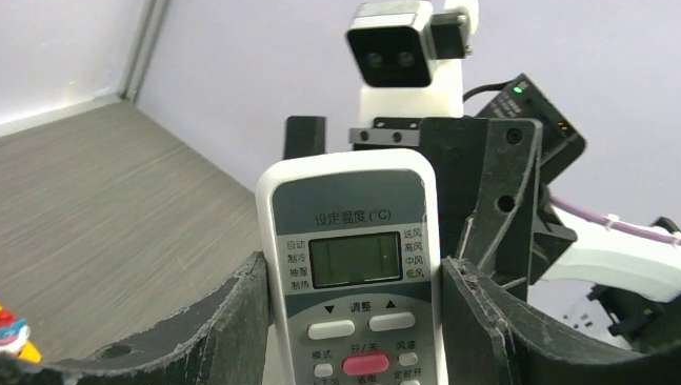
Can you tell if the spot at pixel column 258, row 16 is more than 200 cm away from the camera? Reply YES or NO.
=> NO.
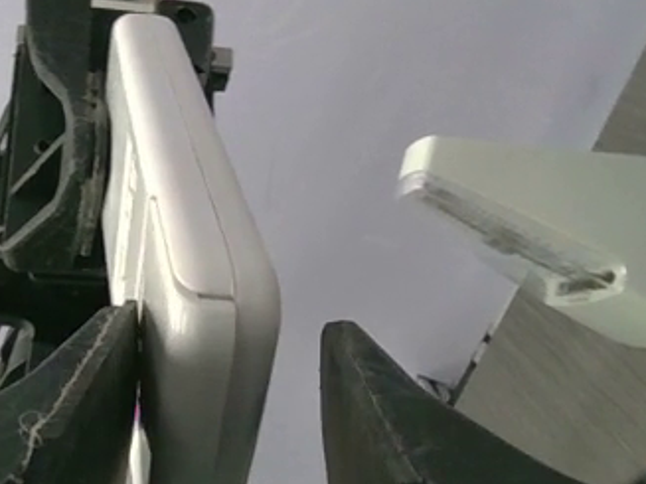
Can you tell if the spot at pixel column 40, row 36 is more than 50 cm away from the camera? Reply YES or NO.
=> NO.
